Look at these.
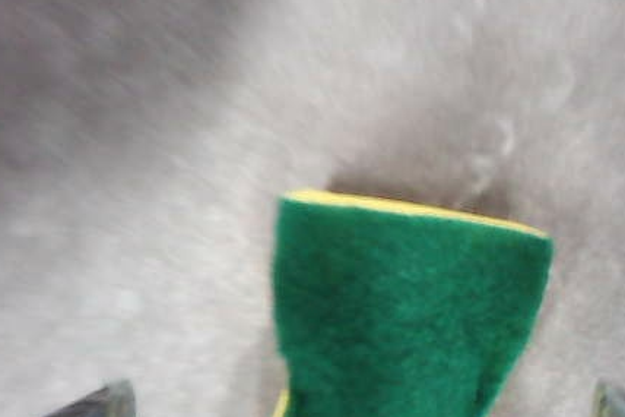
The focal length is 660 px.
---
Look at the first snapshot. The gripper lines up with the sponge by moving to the right.
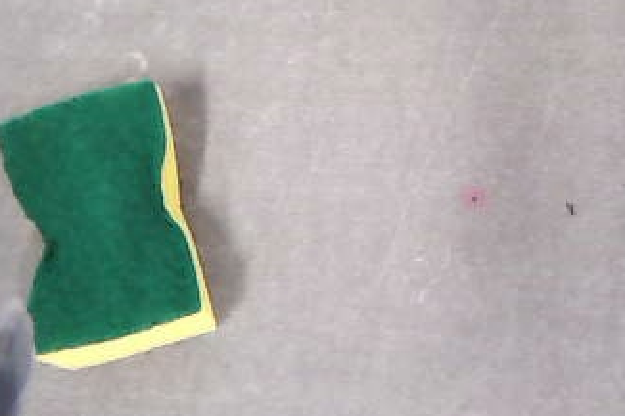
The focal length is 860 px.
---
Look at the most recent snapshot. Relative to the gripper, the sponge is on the left.
